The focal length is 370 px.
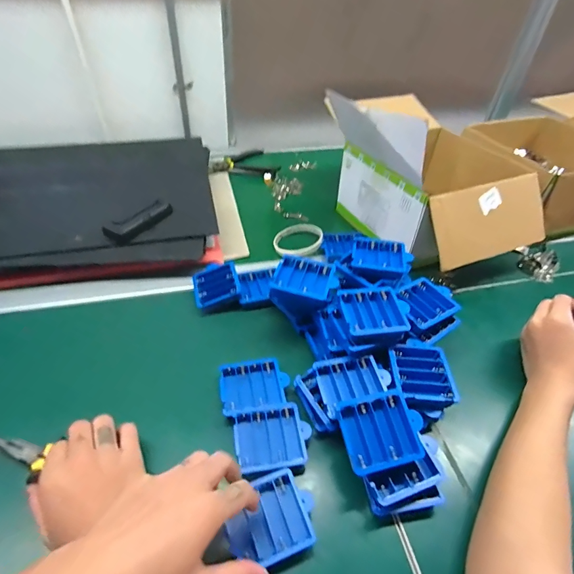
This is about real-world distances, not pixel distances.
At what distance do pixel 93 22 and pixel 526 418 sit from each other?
1.159m

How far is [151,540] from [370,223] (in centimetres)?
53.6

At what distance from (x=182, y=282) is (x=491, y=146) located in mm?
608

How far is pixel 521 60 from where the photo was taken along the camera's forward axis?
0.878 meters

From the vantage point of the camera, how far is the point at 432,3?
58.66 inches

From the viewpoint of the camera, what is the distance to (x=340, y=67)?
1.644 m

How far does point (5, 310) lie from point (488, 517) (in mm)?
608

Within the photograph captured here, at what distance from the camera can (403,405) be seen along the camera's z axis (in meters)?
0.360

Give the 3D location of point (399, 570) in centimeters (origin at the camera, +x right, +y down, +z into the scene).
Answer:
(9.6, 24.2, 31.5)

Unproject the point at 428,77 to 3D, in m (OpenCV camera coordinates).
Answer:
(0.652, -0.967, 1.697)

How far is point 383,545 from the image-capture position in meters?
0.330

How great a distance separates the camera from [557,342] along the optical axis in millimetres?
412

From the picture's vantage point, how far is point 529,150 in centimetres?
77.9

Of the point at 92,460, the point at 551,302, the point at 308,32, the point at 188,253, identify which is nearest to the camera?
the point at 92,460

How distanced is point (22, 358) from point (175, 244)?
10.72 inches

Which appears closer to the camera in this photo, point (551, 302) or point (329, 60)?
point (551, 302)

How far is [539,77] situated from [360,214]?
2.155m

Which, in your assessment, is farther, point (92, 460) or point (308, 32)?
point (308, 32)

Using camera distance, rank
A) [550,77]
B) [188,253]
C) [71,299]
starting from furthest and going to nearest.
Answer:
[550,77]
[188,253]
[71,299]

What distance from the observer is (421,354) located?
41.7 cm

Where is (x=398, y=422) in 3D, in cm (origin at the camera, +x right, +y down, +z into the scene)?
(10.7, 13.1, 35.5)

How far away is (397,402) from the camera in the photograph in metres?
0.362

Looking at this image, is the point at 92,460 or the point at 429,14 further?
the point at 429,14
